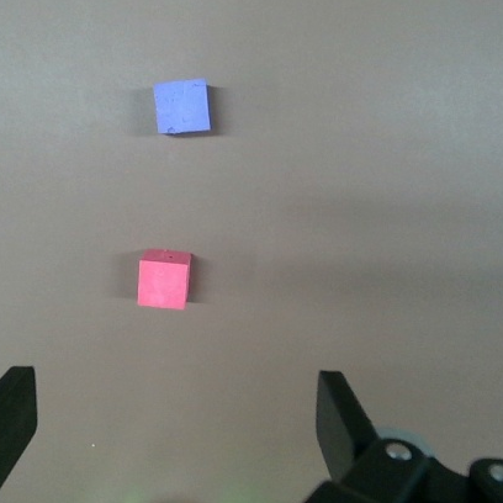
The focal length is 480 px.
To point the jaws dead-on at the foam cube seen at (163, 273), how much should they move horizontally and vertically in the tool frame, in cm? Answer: Go 4.5 centimeters to the left and 4.4 centimeters down.
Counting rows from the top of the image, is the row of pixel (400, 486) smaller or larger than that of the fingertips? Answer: The row number is larger for pixel (400, 486).
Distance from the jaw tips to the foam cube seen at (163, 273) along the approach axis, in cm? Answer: 42.5 centimeters more.
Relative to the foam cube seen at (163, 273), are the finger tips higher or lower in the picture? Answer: The finger tips are lower in the picture.
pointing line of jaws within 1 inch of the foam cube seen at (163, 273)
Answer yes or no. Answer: No.
